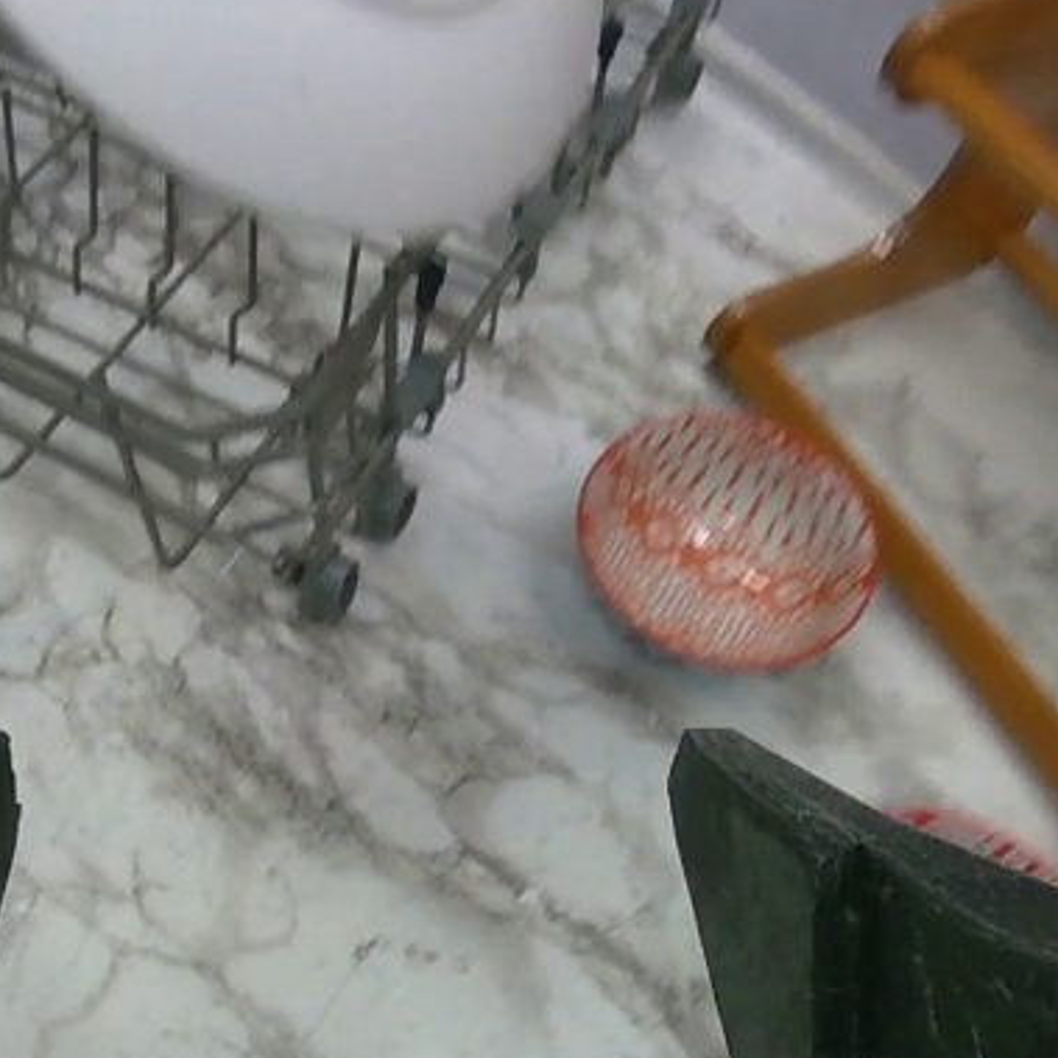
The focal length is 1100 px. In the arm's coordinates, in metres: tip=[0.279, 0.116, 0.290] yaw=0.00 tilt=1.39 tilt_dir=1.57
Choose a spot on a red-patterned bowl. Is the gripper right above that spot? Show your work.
Red-patterned bowl: pixel (721, 531)
Going straight down, the gripper lands at: (363, 1049)
Error right in the picture ≈ 0.156 m
Error up in the picture ≈ 0.208 m
Picture right, in the arm's axes = (cos(yaw), sin(yaw)) = (cos(0.00), sin(0.00)) = (1.000, 0.000)
Picture up, in the arm's axes = (-sin(yaw), cos(yaw)) = (0.000, 1.000)
Move = error right × picture right + error up × picture up = 0.156 × (1.000, 0.000) + 0.208 × (0.000, 1.000) = (0.156, 0.208) m
Goal = tip + move = (0.279, 0.116) + (0.156, 0.208) = (0.435, 0.324) m
Length of the move = √(0.156² + 0.208²) = 0.260 m
Lined up (within 0.02 m)? 0.260 ≥ 0.02, so no
